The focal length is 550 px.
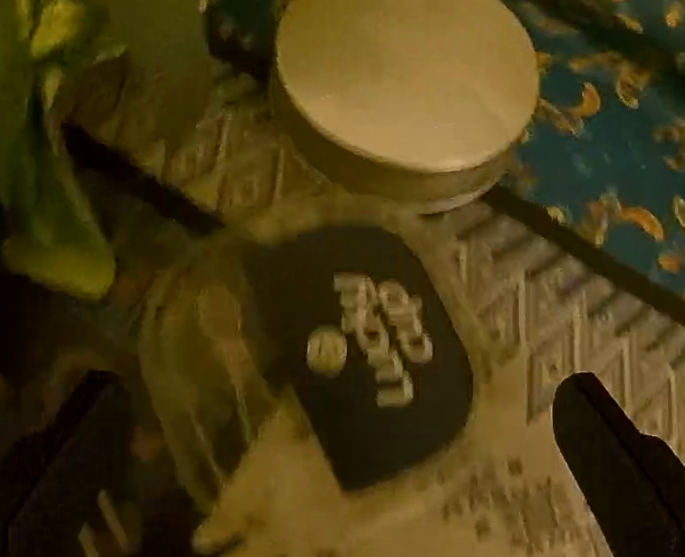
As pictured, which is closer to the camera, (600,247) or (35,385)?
(35,385)

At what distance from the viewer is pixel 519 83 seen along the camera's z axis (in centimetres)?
13.8

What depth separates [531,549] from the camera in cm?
11.8

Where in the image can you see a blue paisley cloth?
(665, 107)

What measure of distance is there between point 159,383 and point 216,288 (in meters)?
0.03

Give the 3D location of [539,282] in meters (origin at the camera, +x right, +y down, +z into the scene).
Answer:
(0.051, 0.002, 0.137)

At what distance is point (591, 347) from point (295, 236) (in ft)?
0.27

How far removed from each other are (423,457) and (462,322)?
34 mm

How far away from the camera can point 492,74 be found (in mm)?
137

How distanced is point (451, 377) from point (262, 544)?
60 mm

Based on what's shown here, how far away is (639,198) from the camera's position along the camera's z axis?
0.487ft

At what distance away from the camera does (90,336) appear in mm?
126

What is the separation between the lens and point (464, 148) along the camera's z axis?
0.432 ft

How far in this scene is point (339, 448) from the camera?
12.3 centimetres

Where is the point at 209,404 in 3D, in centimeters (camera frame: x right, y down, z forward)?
(-3.1, 3.0, 12.3)

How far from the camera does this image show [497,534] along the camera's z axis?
0.12 m

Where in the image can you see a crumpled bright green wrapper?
(35, 72)
